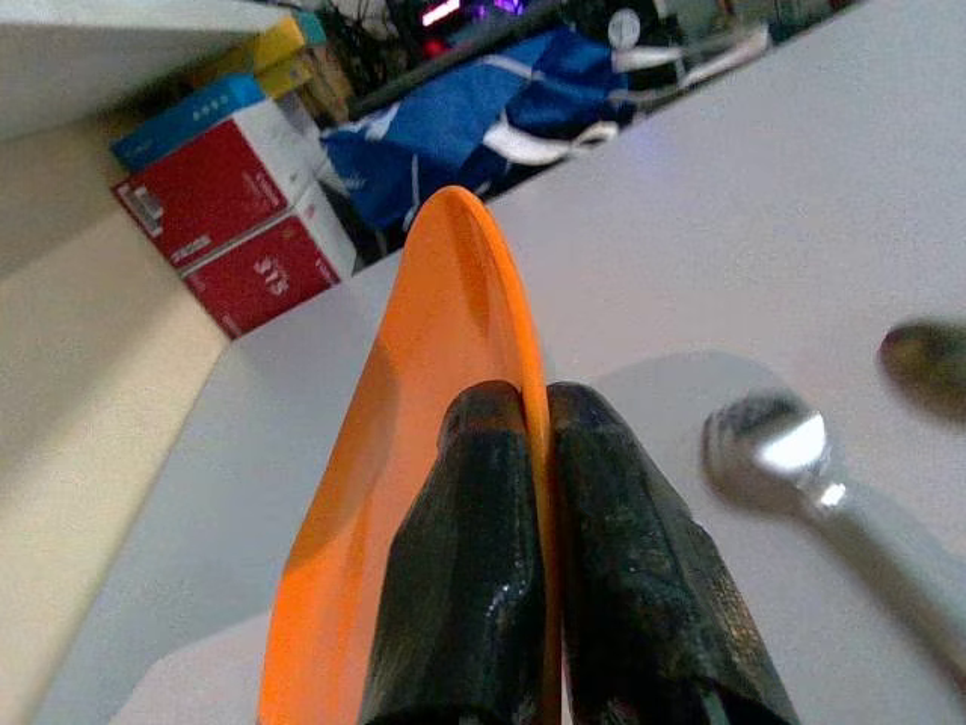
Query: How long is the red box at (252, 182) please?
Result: 0.223 m.
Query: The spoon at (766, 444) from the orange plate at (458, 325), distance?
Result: 0.139 m.
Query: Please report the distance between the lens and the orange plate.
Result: 0.152 m.
